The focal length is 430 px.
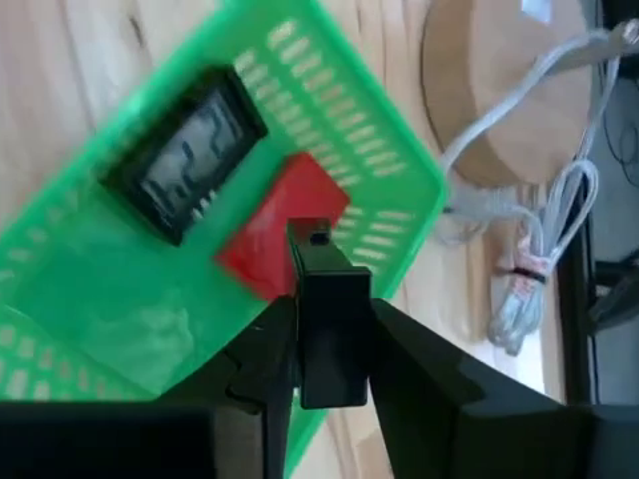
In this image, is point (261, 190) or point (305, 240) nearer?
point (305, 240)

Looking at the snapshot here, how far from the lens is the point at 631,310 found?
1.141 ft

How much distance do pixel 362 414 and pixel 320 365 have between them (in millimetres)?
162

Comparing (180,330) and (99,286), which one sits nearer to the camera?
(99,286)

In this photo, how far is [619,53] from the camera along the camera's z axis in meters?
0.234

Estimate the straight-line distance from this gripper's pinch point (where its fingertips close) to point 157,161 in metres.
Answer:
0.081

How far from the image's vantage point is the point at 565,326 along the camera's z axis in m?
0.364

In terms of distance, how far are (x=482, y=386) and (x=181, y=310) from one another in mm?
136

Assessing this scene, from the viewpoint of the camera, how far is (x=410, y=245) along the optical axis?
176 mm

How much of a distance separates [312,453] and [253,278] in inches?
4.08

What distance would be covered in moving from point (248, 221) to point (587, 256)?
0.971 ft

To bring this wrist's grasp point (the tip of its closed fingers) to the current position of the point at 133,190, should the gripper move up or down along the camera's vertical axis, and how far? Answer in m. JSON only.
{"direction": "up", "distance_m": 0.036}

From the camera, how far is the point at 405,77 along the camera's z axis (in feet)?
0.829

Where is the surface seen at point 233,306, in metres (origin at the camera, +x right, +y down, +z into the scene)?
(-0.038, 0.029, 0.186)

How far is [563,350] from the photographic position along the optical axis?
36.9cm

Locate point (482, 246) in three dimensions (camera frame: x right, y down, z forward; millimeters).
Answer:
(108, 5, 297)

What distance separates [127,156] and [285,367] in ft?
0.325

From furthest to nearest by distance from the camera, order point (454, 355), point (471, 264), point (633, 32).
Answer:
point (471, 264) > point (633, 32) > point (454, 355)

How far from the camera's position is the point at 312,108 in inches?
6.83

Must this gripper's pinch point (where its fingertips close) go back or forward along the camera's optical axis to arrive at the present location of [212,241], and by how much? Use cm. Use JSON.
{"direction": "forward", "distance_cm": 6.9}

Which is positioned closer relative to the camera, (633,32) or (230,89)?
(230,89)

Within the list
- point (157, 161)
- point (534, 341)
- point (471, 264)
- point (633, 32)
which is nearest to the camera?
point (157, 161)

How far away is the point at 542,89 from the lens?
0.864 feet

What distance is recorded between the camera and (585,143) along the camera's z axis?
30.2 centimetres

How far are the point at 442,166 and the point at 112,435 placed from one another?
0.225m

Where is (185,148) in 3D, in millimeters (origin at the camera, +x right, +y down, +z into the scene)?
(-47, -32, 150)

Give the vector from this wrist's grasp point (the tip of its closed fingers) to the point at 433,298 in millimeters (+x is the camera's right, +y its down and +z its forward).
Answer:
(67, 17, 162)
